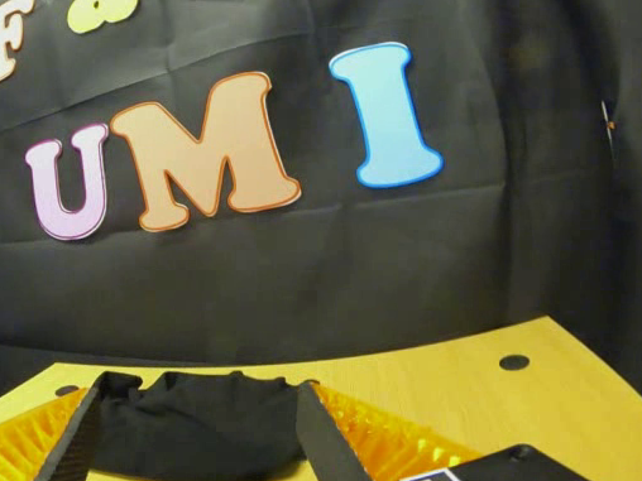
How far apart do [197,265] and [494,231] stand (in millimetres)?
587

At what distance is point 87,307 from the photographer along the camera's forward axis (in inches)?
33.41

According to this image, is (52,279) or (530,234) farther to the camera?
(52,279)

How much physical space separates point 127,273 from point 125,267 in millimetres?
16

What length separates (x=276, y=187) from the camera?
30.83 inches

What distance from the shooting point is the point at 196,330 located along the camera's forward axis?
829mm

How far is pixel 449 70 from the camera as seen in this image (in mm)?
709

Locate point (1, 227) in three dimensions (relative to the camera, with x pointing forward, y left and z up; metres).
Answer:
(0.860, 0.823, 0.041)

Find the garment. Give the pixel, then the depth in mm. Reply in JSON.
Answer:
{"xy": [196, 433], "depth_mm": 505}

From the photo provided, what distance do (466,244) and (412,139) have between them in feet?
0.77

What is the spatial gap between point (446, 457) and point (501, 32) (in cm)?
84.9

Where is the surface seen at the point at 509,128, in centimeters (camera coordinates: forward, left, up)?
(70.8, -37.3, 22.8)

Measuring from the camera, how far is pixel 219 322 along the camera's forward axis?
2.698ft

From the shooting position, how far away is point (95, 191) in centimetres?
81.6

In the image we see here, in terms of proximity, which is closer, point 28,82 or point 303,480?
point 303,480

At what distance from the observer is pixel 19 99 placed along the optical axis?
0.83 meters

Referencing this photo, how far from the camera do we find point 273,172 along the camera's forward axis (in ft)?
2.56

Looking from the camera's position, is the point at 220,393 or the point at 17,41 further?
the point at 17,41
